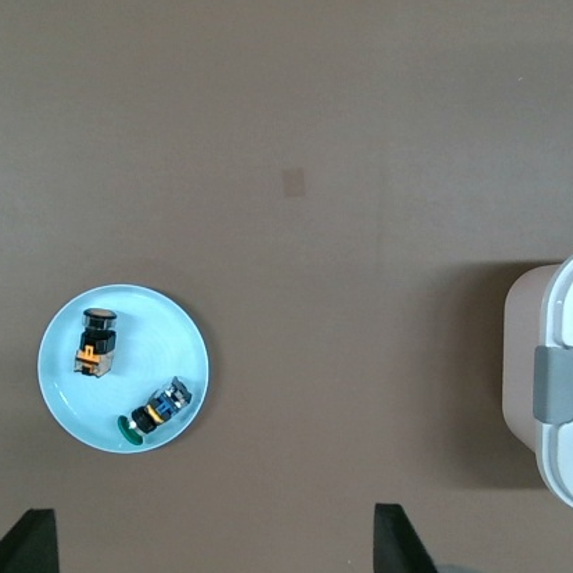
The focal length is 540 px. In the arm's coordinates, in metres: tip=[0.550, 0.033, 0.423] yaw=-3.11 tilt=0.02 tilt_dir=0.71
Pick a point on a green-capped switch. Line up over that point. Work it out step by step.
Green-capped switch: pixel (161, 408)
Going straight down, the gripper lands at: (248, 333)
Gap right in the picture ≈ -0.093 m
Gap up in the picture ≈ -0.073 m
Picture right, in the arm's axes = (cos(yaw), sin(yaw)) = (cos(-3.11), sin(-3.11)) = (-1.000, -0.032)
Picture up, in the arm's axes = (-sin(yaw), cos(yaw)) = (0.032, -1.000)
Move = gap right × picture right + gap up × picture up = -0.093 × (-1.000, -0.032) + (-0.073) × (0.032, -1.000) = (0.091, 0.076) m
Goal = tip + move = (0.550, 0.033) + (0.091, 0.076) = (0.641, 0.109) m
Length of the move = √(0.091² + 0.076²) = 0.119 m
Lined up before moving (within 0.02 m)? 0.119 ≥ 0.02, so no
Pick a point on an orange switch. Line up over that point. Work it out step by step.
Orange switch: pixel (93, 346)
Going straight down, the gripper lands at: (248, 333)
Gap right in the picture ≈ -0.159 m
Gap up in the picture ≈ -0.004 m
Picture right, in the arm's axes = (cos(yaw), sin(yaw)) = (cos(-3.11), sin(-3.11)) = (-1.000, -0.032)
Picture up, in the arm's axes = (-sin(yaw), cos(yaw)) = (0.032, -1.000)
Move = gap right × picture right + gap up × picture up = -0.159 × (-1.000, -0.032) + (-0.004) × (0.032, -1.000) = (0.159, 0.009) m
Goal = tip + move = (0.550, 0.033) + (0.159, 0.009) = (0.709, 0.042) m
Length of the move = √(0.159² + 0.009²) = 0.159 m
Lined up before moving (within 0.02 m)? 0.159 ≥ 0.02, so no
